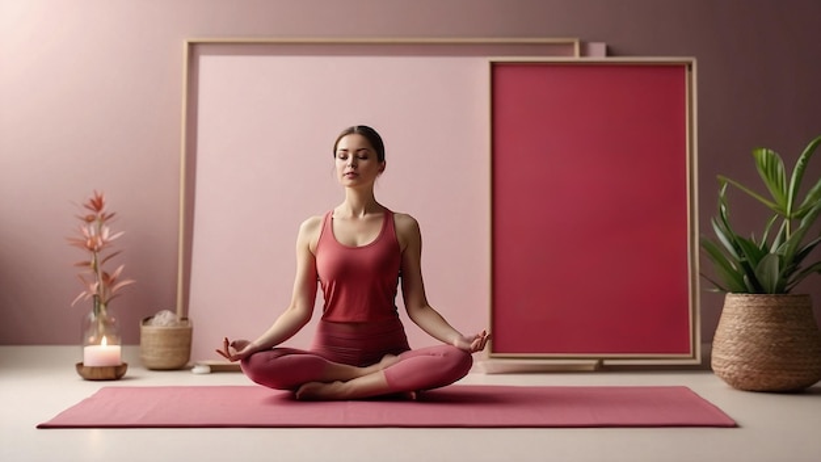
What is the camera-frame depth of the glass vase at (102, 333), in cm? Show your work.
Edge pixels: (95, 299), (95, 367)
Actual span across the view: about 28.1 cm
Span in the image = 367 - 299 = 68 px
Focal length: about 900 px
Depth = focal length * actual span / span in the image = 900 * 28.1 / 68 = 371.9 cm
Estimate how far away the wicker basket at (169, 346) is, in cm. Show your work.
Edge pixels: (152, 316), (152, 369)
Actual span across the view: about 23.4 cm
Span in the image = 369 - 316 = 53 px
Depth = focal length * actual span / span in the image = 900 * 23.4 / 53 = 397.4 cm
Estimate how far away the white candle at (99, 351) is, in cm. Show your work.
Edge pixels: (83, 351), (121, 351)
Actual span across the view: about 15.1 cm
Span in the image = 121 - 83 = 38 px
Depth = focal length * actual span / span in the image = 900 * 15.1 / 38 = 357.6 cm
